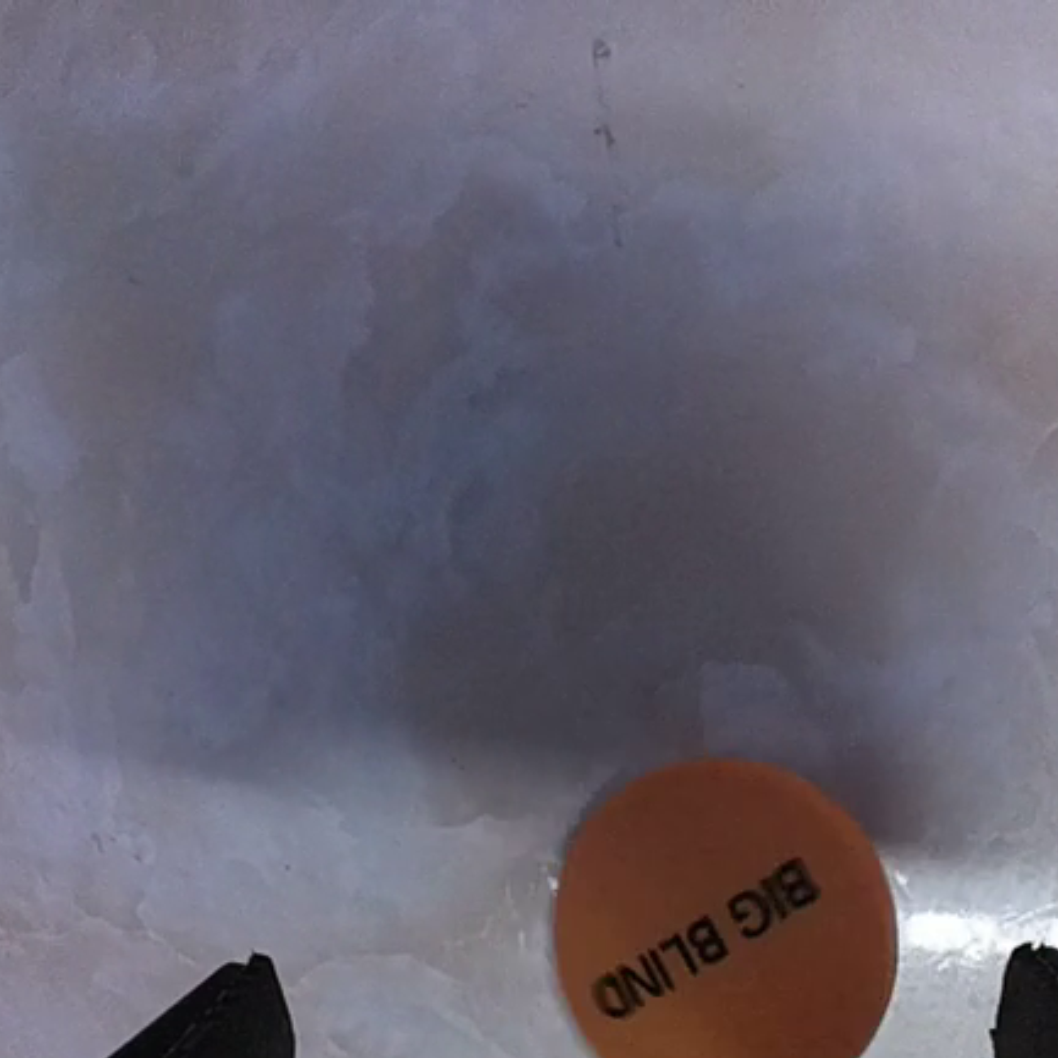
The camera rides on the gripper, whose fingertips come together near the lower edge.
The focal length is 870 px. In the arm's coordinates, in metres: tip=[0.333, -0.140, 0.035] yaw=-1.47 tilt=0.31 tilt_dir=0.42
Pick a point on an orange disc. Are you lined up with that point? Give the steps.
Orange disc: at (726, 927)
Going straight down, the gripper lands at: (645, 970)
Gap right in the image ≈ 0.011 m
Gap up in the image ≈ 0.006 m
Image right, in the arm's axes = (cos(yaw), sin(yaw)) = (cos(-1.47), sin(-1.47)) = (0.101, -0.995)
Image up, in the arm's axes = (-sin(yaw), cos(yaw)) = (0.995, 0.101)
Move = gap right × image right + gap up × image up = 0.011 × (0.101, -0.995) + 0.006 × (0.995, 0.101) = (0.007, -0.010) m
New position = tip + move = (0.333, -0.140) + (0.007, -0.010) = (0.340, -0.150) m
Length of the move = √(0.007² + (-0.010)²) = 0.012 m
Lined up (within 0.02 m)? 0.012 < 0.02, so yes
